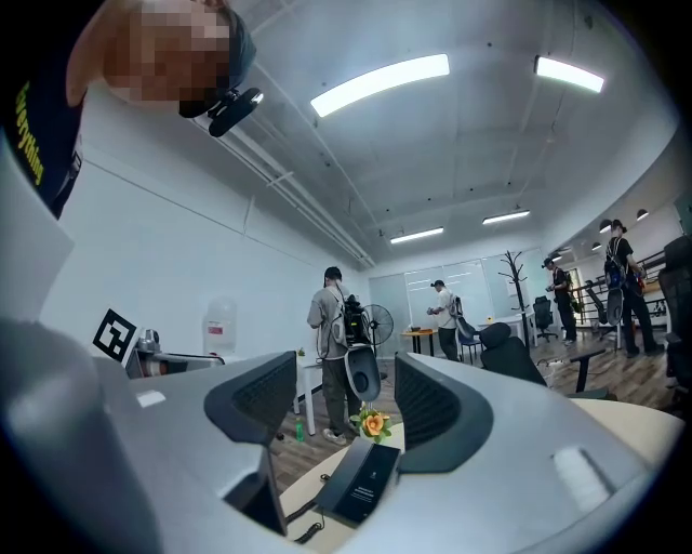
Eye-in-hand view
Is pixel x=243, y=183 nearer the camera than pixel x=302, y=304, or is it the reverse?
pixel x=243, y=183

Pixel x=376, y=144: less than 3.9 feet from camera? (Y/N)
N

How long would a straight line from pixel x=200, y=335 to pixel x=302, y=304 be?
4.9 feet

